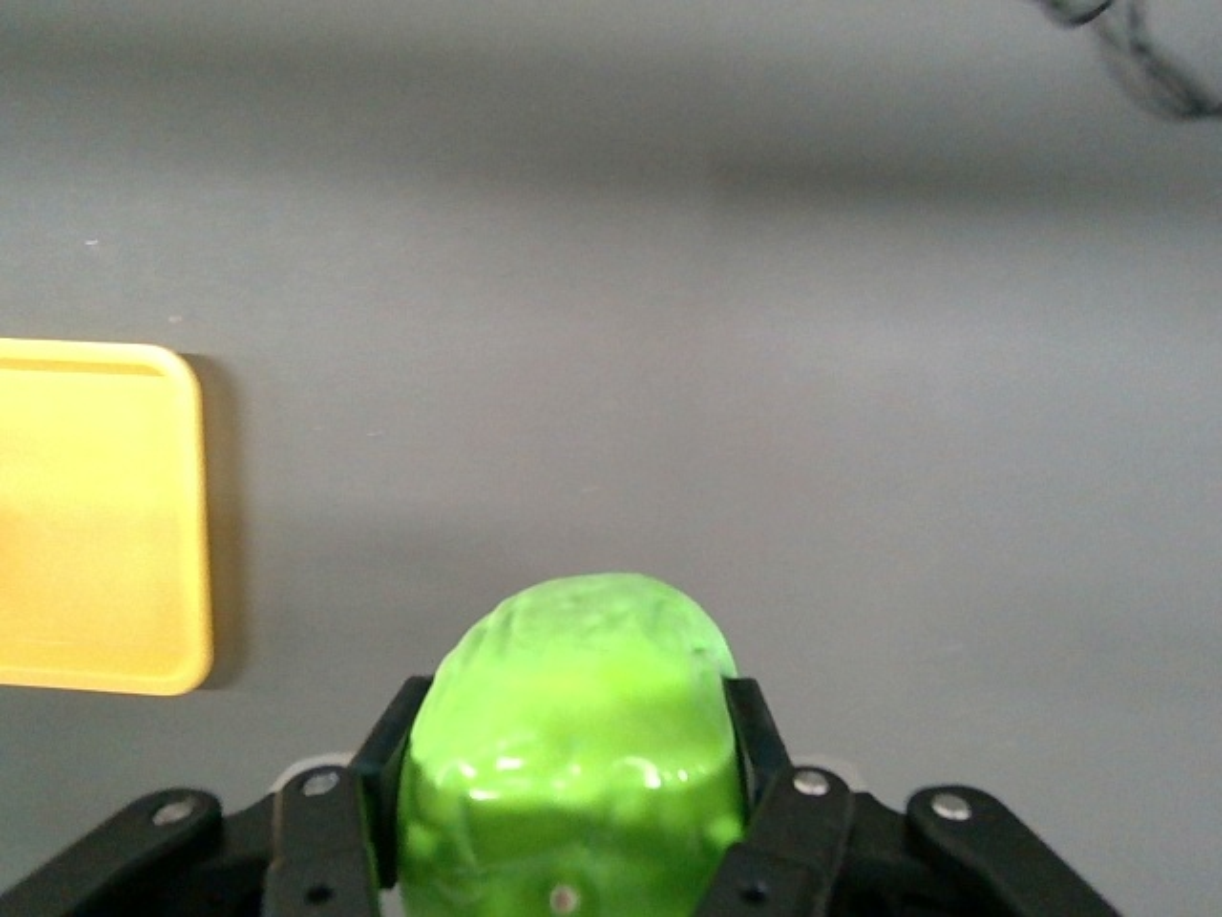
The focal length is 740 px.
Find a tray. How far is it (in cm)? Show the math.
Pixel: (104, 526)
Edges: (105, 344), (105, 690)
Size in the image = 690 - 344 = 346 px
Real size: about 26.8 cm
Distance = focal length * real size / size in the image = 740 * 26.8 / 346 = 57.3 cm
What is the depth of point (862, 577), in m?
0.531
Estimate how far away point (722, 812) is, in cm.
11.8
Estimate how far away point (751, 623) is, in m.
0.541
